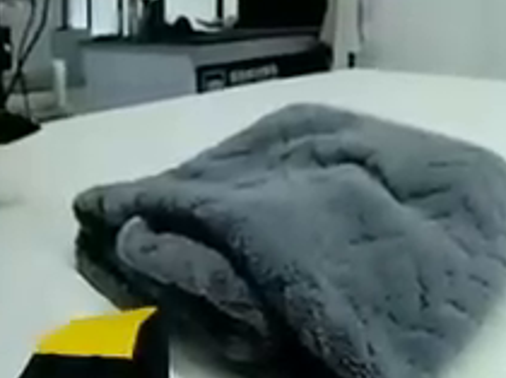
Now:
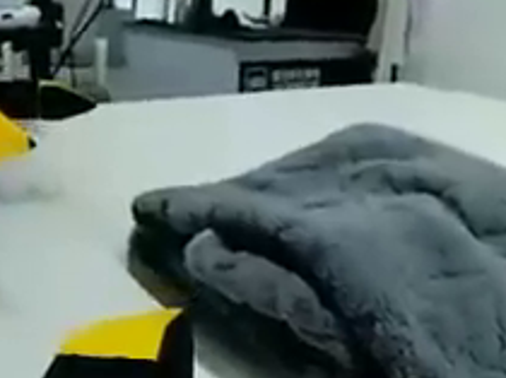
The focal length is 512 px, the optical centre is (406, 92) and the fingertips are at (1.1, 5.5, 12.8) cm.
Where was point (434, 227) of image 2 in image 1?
[357, 195]
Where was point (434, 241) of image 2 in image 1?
[355, 208]
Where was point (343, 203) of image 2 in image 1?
[269, 181]
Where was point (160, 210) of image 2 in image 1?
[97, 206]
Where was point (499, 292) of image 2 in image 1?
[420, 251]
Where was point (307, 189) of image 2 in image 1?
[238, 172]
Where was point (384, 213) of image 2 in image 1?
[308, 186]
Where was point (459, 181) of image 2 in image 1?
[382, 149]
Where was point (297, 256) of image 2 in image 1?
[211, 231]
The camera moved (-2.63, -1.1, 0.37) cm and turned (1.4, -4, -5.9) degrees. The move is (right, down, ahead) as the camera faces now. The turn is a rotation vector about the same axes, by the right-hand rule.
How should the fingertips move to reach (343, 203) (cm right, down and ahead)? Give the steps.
Same point in image 1: (269, 181)
Lens distortion: too large to triangulate
Depth ≈ 25.7 cm
Right of the camera = (x - centre x) * depth / focal length = (343 - 406) * 25.7 / 512 = -3.2 cm
Down from the camera = (y - centre y) * depth / focal length = (203 - 92) * 25.7 / 512 = 5.6 cm
Offset = (right, down, depth) - fingertips = (-3.2, 5.6, 25.7) - (1.1, 5.5, 12.8) = (-4.3, 0.1, 12.9) cm
Between the fingers? no
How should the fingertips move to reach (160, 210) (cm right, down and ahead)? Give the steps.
Same point in image 1: (97, 206)
Lens distortion: too large to triangulate
Depth ≈ 23.5 cm
Right of the camera ≈ -12.6 cm
Down from the camera ≈ 6.0 cm
Offset = (right, down, depth) - fingertips = (-12.6, 6.0, 23.5) - (1.1, 5.5, 12.8) = (-13.7, 0.5, 10.7) cm
Between the fingers? no
